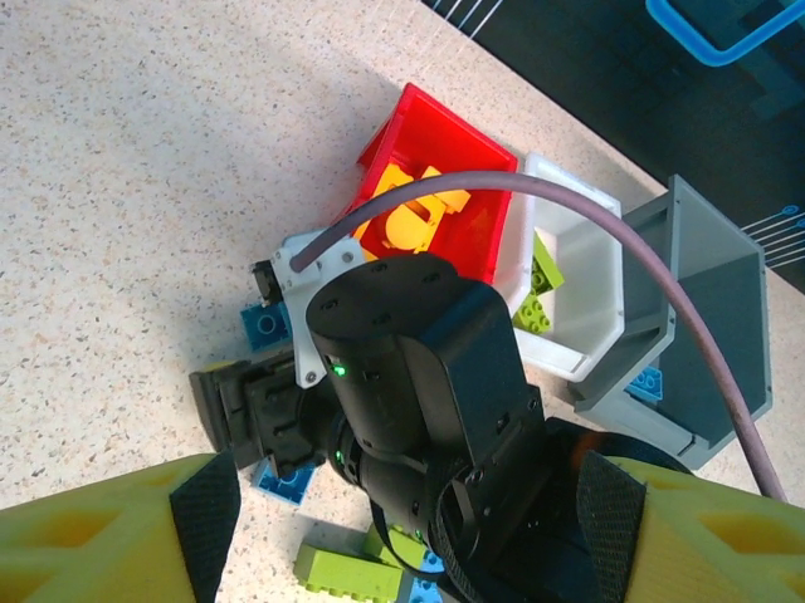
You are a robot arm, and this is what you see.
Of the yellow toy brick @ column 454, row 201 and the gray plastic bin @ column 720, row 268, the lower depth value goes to the yellow toy brick.
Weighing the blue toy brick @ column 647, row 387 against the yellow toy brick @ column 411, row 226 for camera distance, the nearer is the yellow toy brick.
